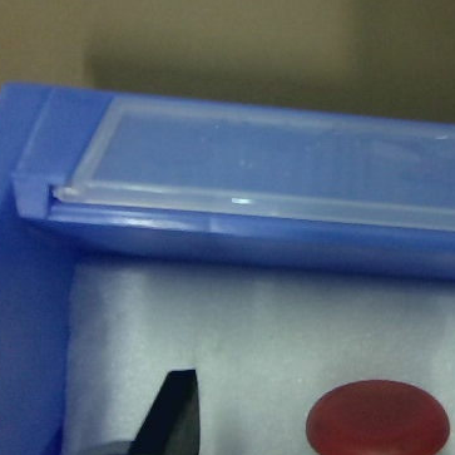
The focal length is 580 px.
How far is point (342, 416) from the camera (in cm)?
15.4
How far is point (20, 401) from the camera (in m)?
0.145
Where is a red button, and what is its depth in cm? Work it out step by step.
Location: (379, 429)
Opposite edges: (306, 428), (449, 428)
Size in pixels = 449 − 306 = 143 px
Real size ≈ 3.7 cm
Distance = focal length × real size / size in pixels = 580 × 3.7 / 143 = 15.0 cm
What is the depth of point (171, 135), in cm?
14.5
